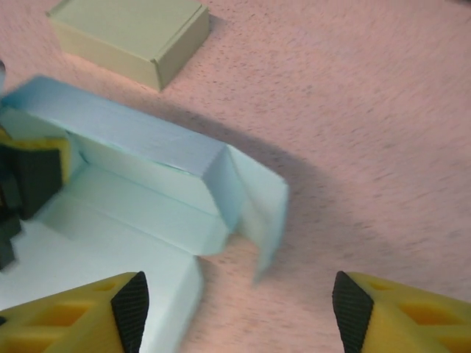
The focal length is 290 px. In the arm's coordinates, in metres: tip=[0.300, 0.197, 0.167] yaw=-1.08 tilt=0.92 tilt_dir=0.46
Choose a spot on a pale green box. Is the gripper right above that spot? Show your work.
Pale green box: at (143, 40)
Going straight down, the gripper lands at: (232, 307)
Gap right in the image ~ -0.097 m
Gap up in the image ~ 0.260 m
Image right, in the arm's axes = (cos(yaw), sin(yaw)) = (cos(-1.08), sin(-1.08)) = (0.471, -0.882)
Image up, in the arm's axes = (-sin(yaw), cos(yaw)) = (0.882, 0.471)
Move = gap right * image right + gap up * image up = -0.097 * (0.471, -0.882) + 0.260 * (0.882, 0.471) = (0.184, 0.208) m
Target = tip + move = (0.300, 0.197) + (0.184, 0.208) = (0.484, 0.405) m
Distance to move = sqrt(0.184**2 + 0.208**2) = 0.278 m
Lined up (within 0.02 m)? 0.278 >= 0.02, so no
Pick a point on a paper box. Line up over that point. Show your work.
Paper box: at (157, 193)
Going straight down, the gripper lands at: (232, 307)
Gap right in the image ~ -0.072 m
Gap up in the image ~ 0.099 m
Image right, in the arm's axes = (cos(yaw), sin(yaw)) = (cos(-1.08), sin(-1.08)) = (0.471, -0.882)
Image up, in the arm's axes = (-sin(yaw), cos(yaw)) = (0.882, 0.471)
Move = gap right * image right + gap up * image up = -0.072 * (0.471, -0.882) + 0.099 * (0.882, 0.471) = (0.053, 0.110) m
Target = tip + move = (0.300, 0.197) + (0.053, 0.110) = (0.353, 0.307) m
Distance to move = sqrt(0.053**2 + 0.110**2) = 0.122 m
Already lined up (within 0.02 m)? 0.122 >= 0.02, so no
